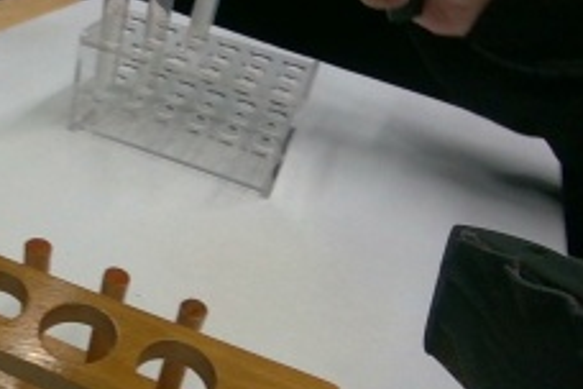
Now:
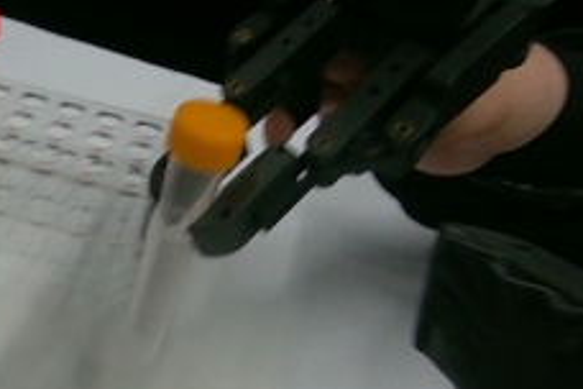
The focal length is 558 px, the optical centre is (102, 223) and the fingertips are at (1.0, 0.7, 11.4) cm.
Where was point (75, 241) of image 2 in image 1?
[224, 148]
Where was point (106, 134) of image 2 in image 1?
[257, 68]
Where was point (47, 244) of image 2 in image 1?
[201, 150]
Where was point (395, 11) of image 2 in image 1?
out of view
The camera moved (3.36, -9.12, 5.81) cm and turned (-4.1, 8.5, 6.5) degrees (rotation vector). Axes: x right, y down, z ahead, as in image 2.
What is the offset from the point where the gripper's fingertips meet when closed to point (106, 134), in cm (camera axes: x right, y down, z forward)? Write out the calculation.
In image 1: (257, 68)
Lens distortion: small
With the camera's turn undone = (257, 68) rotated by (4.1, -8.5, -6.5) degrees = (153, 17)
Disparity in y = 17 − 134 = -117 px
Pixels from centre = 17 − 223 = -206 px
Depth = (focal length × move down − pixels from centre × move ahead) / disparity = (558 × (-9.12) − (-206) × 5.81) / (-117) = (-5088.96 − (-1196.86)) / (-117) = -3892.1 / (-117) = 33.3 cm
Right of the camera = (x − centre x) × depth / focal length = (106 − 102) × 33.3 / 558 = 0.2 cm
Down from the camera = (y − centre y) × depth / focal length = (134 − 223) × 33.3 / 558 = -5.3 cm
Offset = (right, down, depth) − fingertips = (0.2, -5.3, 33.3) − (1.0, 0.7, 11.4) = (-0.8, -6.0, 21.9) cm
Between the fingers? no
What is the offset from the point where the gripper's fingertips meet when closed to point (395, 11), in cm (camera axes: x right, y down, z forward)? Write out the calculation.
In image 1: out of view, so can't triangulate
Depth ≈ 18.0 cm
Right of the camera ≈ 9.6 cm
Down from the camera ≈ -6.9 cm
Offset = (right, down, depth) − fingertips = (9.6, -6.9, 18.0) − (1.0, 0.7, 11.4) = (8.6, -7.6, 6.6) cm
Between the fingers? no
